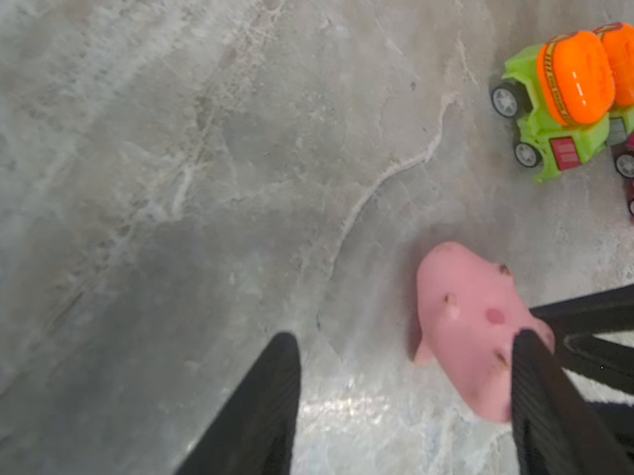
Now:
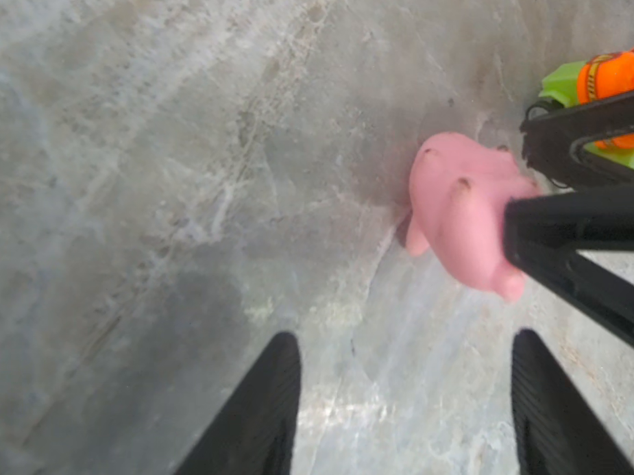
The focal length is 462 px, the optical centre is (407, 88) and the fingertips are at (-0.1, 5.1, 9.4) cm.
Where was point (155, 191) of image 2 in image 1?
[114, 173]
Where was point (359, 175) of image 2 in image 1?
[320, 156]
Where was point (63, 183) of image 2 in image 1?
[22, 166]
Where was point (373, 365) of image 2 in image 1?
[340, 339]
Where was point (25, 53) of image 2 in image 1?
out of view
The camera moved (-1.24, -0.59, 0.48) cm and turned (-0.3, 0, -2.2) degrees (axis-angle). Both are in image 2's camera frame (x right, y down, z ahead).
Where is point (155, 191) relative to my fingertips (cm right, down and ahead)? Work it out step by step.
Same point in image 1: (114, 173)
Lens distortion: small
Corrected for the turn = (114, 173) rotated by (0.3, 0, 2.2) degrees = (111, 159)
Disparity in x = 111 - 155 = -44 px
Pixels from centre = 111 - 407 = -296 px
Depth = (focal length × move right - pixels from centre × move ahead) / disparity = (462 × (-1.24) - (-296) × 0.48) / (-44) = (-572.88 - (-142.08)) / (-44) = -430.8 / (-44) = 9.8 cm
Right of the camera ≈ -5.4 cm
Down from the camera ≈ 2.0 cm
From the fingertips = (right, down, depth) - fingertips = (-5.4, 2.0, 9.8) - (-0.1, 5.1, 9.4) = (-5.3, -3.1, 0.4) cm
Between the fingers? no
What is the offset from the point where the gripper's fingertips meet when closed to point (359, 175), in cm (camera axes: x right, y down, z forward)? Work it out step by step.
Same point in image 1: (320, 156)
Lens distortion: small
Corrected for the turn = (320, 156) rotated by (0.3, 0, 2.2) degrees = (318, 150)
Disparity in x = 318 - 359 = -41 px
Pixels from centre = 318 - 407 = -89 px
Depth = (focal length × move right - pixels from centre × move ahead) / disparity = (462 × (-1.24) - (-89) × 0.48) / (-41) = (-572.88 - (-42.72)) / (-41) = -530.16 / (-41) = 12.9 cm
Right of the camera ≈ -1.3 cm
Down from the camera ≈ 2.2 cm
From the fingertips = (right, down, depth) - fingertips = (-1.3, 2.2, 12.9) - (-0.1, 5.1, 9.4) = (-1.2, -2.9, 3.5) cm
Between the fingers? no
